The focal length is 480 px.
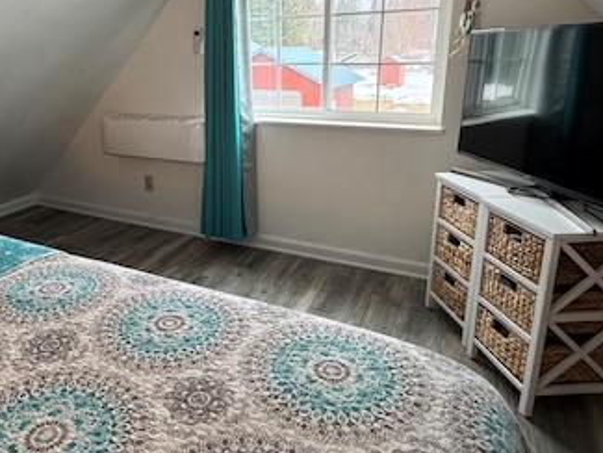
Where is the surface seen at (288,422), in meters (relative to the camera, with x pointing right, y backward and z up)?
(-0.04, -0.90, -0.34)

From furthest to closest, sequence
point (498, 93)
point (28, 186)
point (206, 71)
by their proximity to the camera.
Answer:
point (28, 186) → point (206, 71) → point (498, 93)

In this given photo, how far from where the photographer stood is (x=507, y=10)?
2341mm

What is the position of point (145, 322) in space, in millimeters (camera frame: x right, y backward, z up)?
(-385, -1141, -228)

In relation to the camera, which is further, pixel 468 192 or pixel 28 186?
pixel 28 186

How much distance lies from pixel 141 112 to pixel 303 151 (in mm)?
1197

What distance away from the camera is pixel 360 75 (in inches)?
107

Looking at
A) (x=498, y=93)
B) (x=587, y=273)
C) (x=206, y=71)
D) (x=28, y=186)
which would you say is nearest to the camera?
(x=587, y=273)

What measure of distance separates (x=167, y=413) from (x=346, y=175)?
82.0 inches

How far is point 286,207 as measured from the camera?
2.99 m

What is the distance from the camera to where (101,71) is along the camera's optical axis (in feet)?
9.60

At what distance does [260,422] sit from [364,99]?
2189 millimetres

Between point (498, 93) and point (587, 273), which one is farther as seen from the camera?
point (498, 93)

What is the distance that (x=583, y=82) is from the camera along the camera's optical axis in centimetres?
179

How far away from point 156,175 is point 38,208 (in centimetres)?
122

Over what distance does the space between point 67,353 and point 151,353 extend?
0.18 m

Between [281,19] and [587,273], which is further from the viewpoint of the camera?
[281,19]

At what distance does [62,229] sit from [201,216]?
1.10 m

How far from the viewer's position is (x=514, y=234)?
1.90 m

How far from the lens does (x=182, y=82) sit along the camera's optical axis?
295 centimetres

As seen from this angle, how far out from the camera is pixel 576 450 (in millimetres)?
1819

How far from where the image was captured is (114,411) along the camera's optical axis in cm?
87

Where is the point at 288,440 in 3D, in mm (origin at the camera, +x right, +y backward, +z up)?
(-34, -863, -354)
